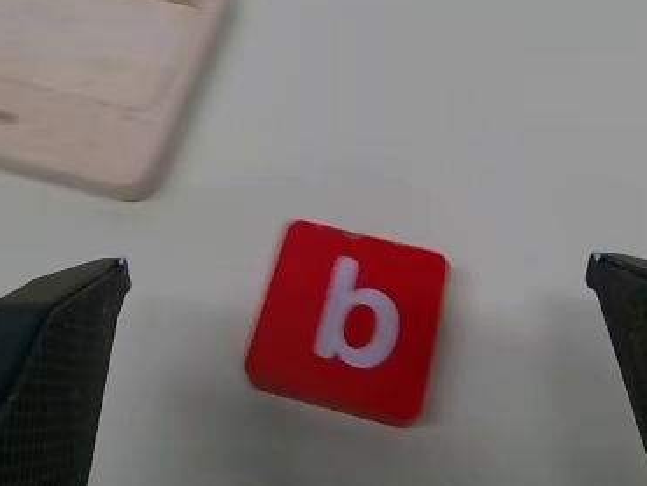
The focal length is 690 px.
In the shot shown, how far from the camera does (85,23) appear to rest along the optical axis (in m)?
0.15

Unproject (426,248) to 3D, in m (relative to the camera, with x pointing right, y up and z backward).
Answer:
(0.020, -0.001, -0.134)

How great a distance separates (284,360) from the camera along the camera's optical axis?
0.12 m

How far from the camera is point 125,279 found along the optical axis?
0.10m

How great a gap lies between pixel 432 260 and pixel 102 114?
0.07m

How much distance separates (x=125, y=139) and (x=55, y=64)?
0.090 feet

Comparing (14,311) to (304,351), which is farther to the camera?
(304,351)

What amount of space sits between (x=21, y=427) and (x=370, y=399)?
67mm

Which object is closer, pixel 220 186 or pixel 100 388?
pixel 100 388

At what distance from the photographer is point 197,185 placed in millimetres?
139

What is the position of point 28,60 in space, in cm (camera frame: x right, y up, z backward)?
(-6.6, 4.1, -14.9)

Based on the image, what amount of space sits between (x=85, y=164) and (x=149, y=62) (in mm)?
29

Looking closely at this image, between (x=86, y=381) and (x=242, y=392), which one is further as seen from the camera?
(x=242, y=392)

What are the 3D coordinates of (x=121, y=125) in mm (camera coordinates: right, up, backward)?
(-42, 25, -142)

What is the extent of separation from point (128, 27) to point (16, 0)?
1.11 inches

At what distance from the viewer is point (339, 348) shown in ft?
0.40

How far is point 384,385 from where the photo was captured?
0.397ft

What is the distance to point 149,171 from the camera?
13.8cm

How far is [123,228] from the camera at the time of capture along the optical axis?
134 mm

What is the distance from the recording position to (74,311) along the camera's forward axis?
79mm
